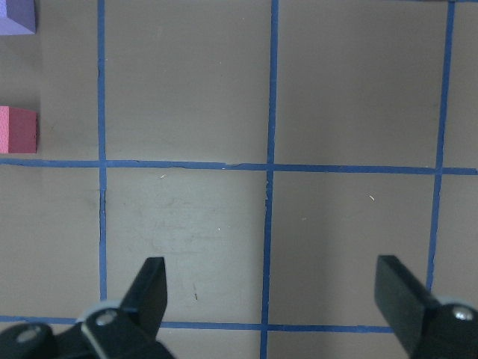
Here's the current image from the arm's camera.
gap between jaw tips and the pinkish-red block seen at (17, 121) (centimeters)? 44.6 cm.
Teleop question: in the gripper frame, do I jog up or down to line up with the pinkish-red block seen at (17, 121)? Up.
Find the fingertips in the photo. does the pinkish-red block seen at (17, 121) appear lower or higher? Higher.
